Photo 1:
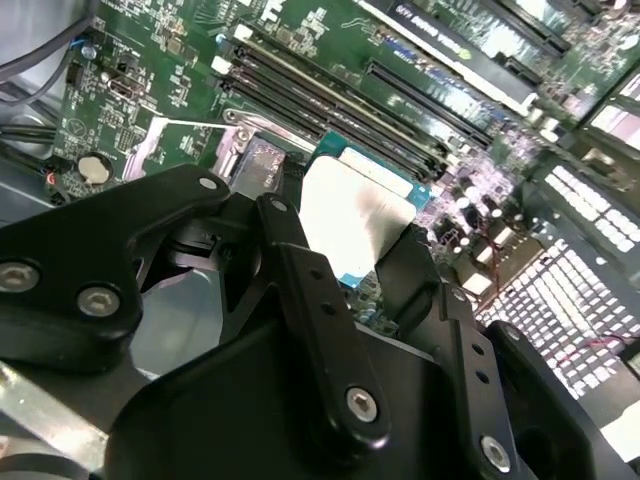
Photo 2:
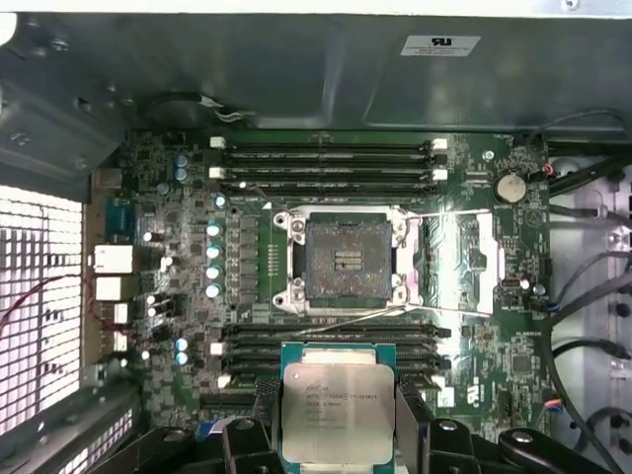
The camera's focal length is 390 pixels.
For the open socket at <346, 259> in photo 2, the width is 3.3 inches.
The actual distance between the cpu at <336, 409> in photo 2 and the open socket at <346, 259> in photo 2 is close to 5.1 inches.
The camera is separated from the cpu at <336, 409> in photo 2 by 5.9 inches.
